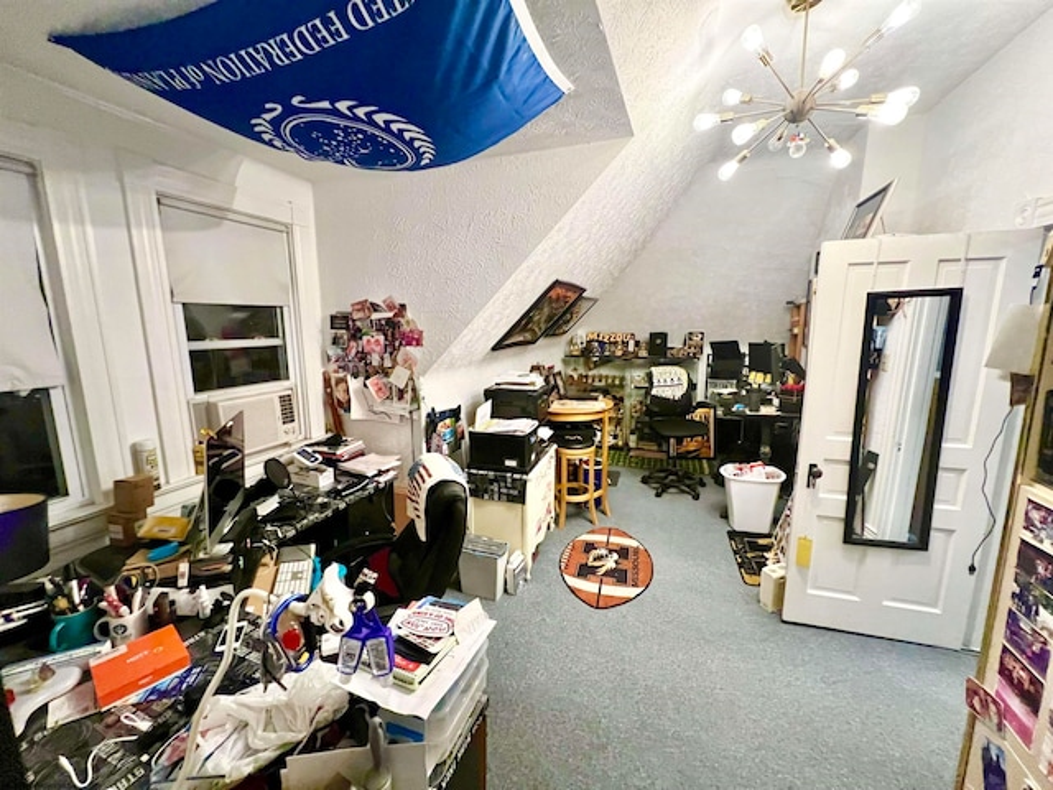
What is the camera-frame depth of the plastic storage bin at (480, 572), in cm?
248.3
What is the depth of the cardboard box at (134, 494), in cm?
161.8
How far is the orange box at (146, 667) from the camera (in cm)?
104.4
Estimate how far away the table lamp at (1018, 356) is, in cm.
100.0
